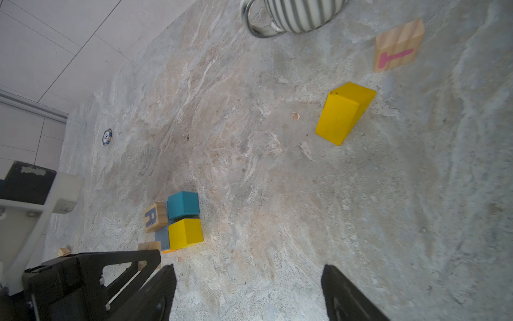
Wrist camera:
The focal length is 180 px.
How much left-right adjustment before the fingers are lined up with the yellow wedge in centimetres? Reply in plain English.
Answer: The sideways correction needed to align the end effector with the yellow wedge is 9.0 centimetres right.
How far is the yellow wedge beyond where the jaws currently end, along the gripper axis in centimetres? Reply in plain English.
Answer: Ignoring sideways offset, the yellow wedge is ahead of the fingertips along the gripper's pointing direction by 10.7 centimetres.
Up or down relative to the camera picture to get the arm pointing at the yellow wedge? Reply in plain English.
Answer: To aim directly at the yellow wedge, the end effector must shift, in its own camera frame, up.
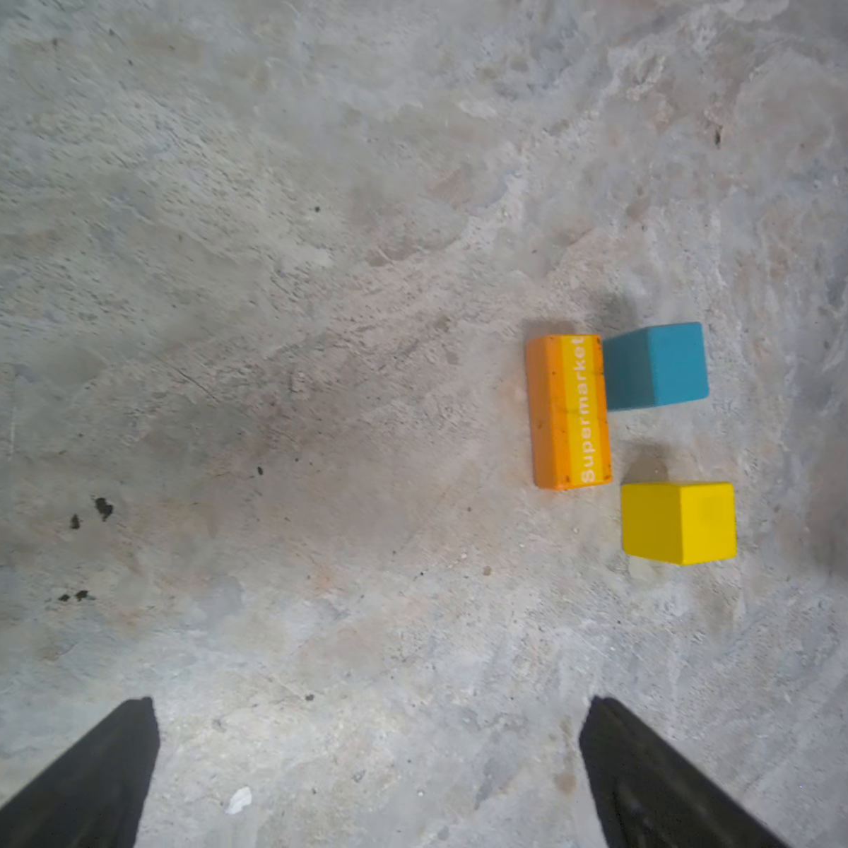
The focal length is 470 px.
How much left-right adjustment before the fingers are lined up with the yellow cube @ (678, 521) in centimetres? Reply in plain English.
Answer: The sideways correction needed to align the end effector with the yellow cube @ (678, 521) is 12.6 centimetres right.
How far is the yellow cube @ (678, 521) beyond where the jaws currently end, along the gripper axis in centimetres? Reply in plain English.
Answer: Ignoring sideways offset, the yellow cube @ (678, 521) is ahead of the fingertips along the gripper's pointing direction by 9.6 centimetres.
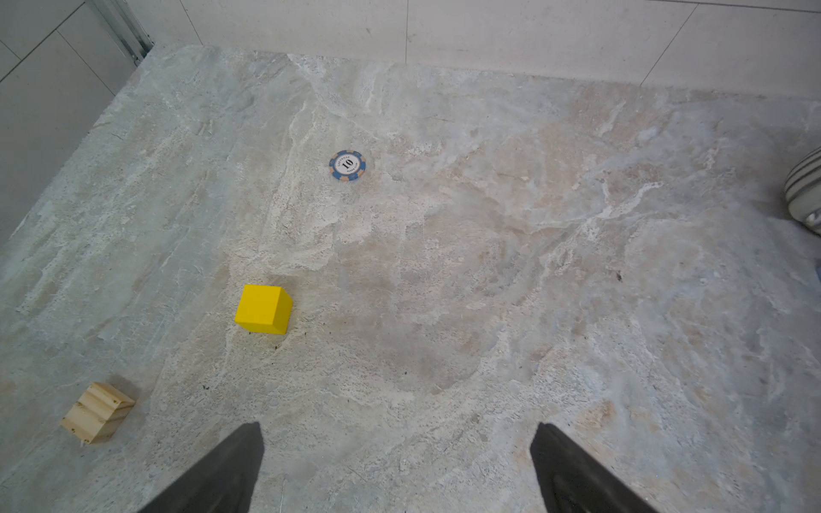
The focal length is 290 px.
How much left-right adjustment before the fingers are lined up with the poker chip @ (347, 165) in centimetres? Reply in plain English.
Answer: The sideways correction needed to align the end effector with the poker chip @ (347, 165) is 5.0 centimetres left.
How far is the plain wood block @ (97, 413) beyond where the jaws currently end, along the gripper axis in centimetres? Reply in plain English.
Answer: Ignoring sideways offset, the plain wood block @ (97, 413) is ahead of the fingertips along the gripper's pointing direction by 8.6 centimetres.
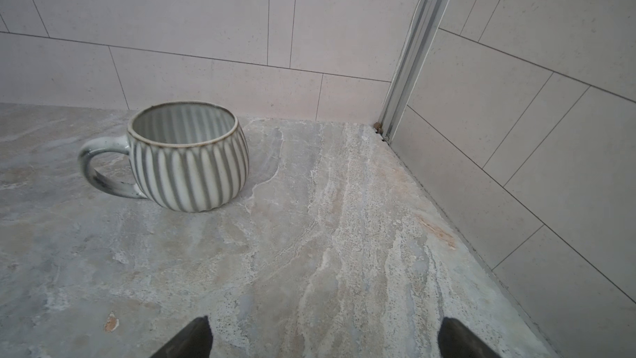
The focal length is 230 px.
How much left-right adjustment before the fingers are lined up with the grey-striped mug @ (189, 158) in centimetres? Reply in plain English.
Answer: The sideways correction needed to align the end effector with the grey-striped mug is 10.4 centimetres left.
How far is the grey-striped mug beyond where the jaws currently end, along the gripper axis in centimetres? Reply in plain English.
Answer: Ignoring sideways offset, the grey-striped mug is ahead of the fingertips along the gripper's pointing direction by 12.1 centimetres.
